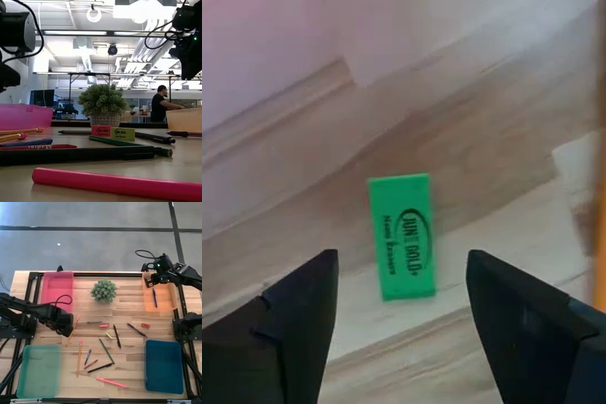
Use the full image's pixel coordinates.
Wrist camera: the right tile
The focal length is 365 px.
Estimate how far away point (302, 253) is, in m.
0.135
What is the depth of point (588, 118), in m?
0.117
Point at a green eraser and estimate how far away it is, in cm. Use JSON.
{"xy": [401, 234], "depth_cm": 13.0}
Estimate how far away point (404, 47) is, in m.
0.111
